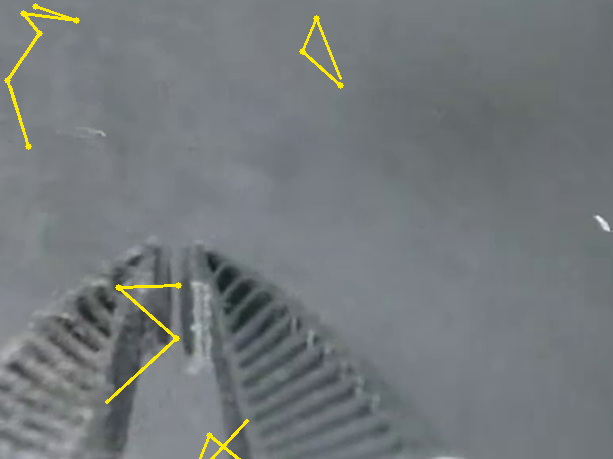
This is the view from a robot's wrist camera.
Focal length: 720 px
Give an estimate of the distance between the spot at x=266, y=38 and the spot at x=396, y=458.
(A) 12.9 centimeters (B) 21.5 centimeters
(A) 12.9 centimeters
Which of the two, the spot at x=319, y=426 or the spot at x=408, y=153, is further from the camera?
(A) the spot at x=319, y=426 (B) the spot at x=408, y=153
(B) the spot at x=408, y=153
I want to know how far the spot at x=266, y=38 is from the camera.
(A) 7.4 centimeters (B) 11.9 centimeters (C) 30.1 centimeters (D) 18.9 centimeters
(D) 18.9 centimeters
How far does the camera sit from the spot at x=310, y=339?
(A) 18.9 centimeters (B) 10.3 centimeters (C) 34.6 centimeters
(B) 10.3 centimeters
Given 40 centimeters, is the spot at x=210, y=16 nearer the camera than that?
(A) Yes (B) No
(A) Yes
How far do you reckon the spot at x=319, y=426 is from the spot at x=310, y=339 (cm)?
1.5 centimeters.
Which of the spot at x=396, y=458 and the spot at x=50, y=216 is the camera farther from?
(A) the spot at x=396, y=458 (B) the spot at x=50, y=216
(B) the spot at x=50, y=216
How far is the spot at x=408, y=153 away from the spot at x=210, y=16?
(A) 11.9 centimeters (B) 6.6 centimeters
(B) 6.6 centimeters
